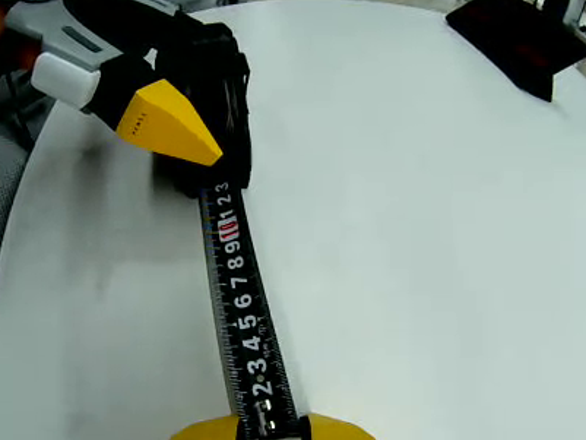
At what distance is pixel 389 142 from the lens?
20.8 cm

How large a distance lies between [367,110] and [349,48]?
0.111 m

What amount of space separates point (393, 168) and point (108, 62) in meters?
0.175

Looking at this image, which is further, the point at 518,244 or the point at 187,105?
the point at 518,244

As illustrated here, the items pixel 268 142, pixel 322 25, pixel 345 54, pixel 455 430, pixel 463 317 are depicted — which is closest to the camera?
pixel 455 430

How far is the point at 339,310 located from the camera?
0.144 meters

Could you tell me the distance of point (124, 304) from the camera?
14.4 cm

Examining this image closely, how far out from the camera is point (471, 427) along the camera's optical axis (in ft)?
0.361

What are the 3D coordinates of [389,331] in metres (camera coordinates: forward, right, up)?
(0.139, 0.048, -0.053)

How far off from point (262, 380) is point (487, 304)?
0.130m

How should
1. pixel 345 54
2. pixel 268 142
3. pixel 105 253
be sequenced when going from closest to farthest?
pixel 105 253
pixel 268 142
pixel 345 54

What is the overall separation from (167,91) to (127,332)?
0.403 feet

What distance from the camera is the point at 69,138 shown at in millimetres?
230

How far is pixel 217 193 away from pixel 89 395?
0.426ft

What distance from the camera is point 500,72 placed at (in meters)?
0.302

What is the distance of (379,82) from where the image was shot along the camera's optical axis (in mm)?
250

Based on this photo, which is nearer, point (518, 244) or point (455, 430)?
point (455, 430)

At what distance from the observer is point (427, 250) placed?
0.534 feet

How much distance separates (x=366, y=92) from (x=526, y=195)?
0.153 m

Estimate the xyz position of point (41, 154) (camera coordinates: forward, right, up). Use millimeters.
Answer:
(223, -239, 75)

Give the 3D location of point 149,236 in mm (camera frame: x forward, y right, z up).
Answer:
(168, -84, -8)

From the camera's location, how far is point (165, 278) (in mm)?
153

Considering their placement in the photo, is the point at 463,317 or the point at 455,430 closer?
the point at 455,430
